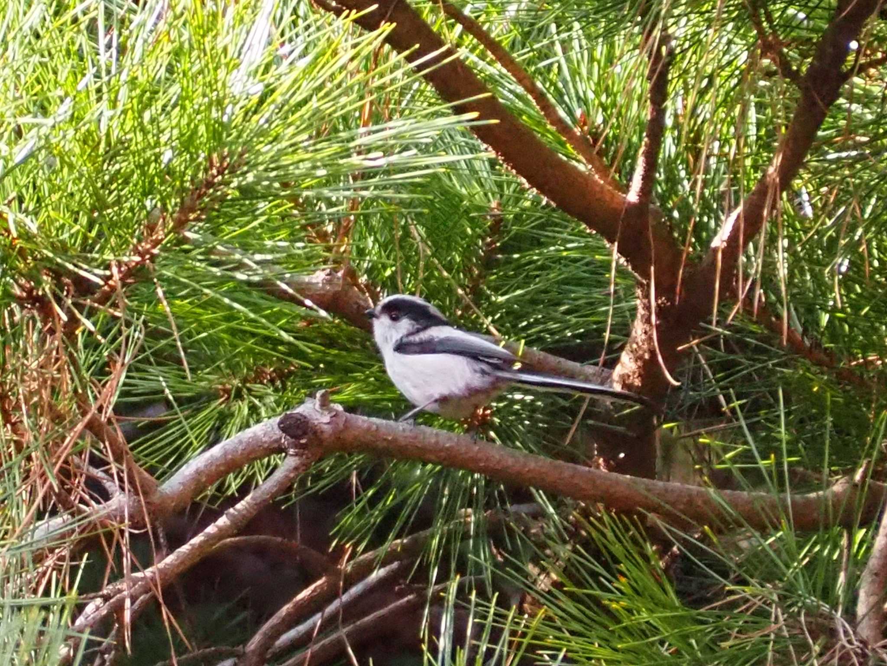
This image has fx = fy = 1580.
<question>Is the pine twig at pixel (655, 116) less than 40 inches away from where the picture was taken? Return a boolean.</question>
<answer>True</answer>
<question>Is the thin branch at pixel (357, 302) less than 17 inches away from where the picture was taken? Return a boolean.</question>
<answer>False</answer>
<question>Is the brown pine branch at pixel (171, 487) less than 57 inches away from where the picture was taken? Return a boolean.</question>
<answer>True</answer>
